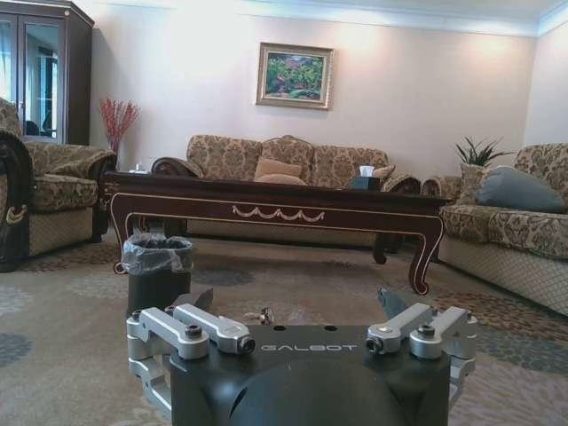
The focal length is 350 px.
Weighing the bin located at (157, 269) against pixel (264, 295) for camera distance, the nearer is the bin located at (157, 269).
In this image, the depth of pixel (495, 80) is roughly 3.8 meters.
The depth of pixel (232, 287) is 1.7 meters.
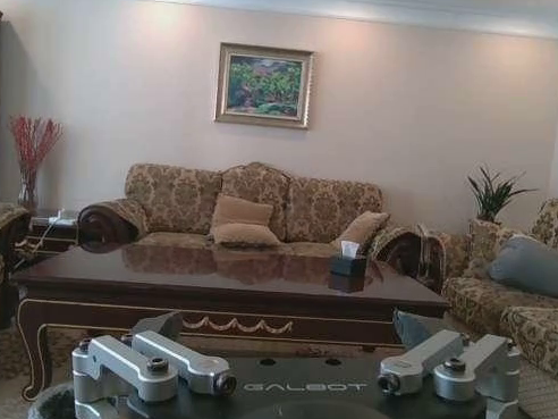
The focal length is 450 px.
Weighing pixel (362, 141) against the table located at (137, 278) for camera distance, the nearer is the table located at (137, 278).
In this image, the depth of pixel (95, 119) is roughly 3.7 meters.
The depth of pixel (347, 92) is 3.9 meters.
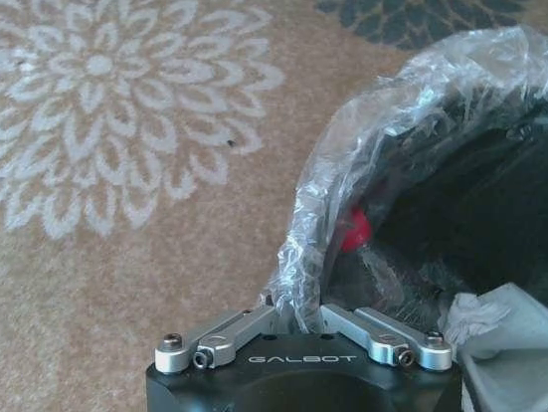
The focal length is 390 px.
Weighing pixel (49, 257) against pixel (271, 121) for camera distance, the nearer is pixel (49, 257).
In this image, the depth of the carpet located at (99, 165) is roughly 0.4 meters.
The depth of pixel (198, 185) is 0.4 meters.
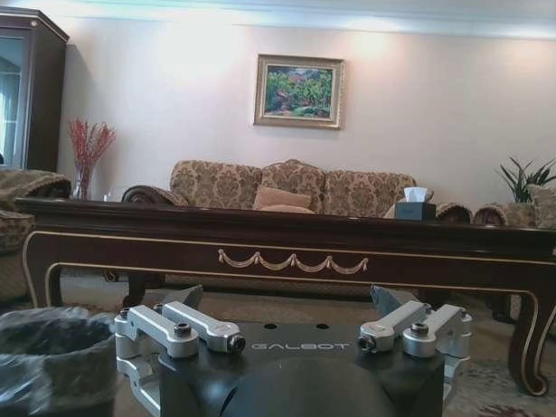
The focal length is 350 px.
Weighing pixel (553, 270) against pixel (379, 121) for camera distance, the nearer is pixel (553, 270).
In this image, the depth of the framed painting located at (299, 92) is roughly 3.3 meters.
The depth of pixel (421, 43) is 3.3 meters.
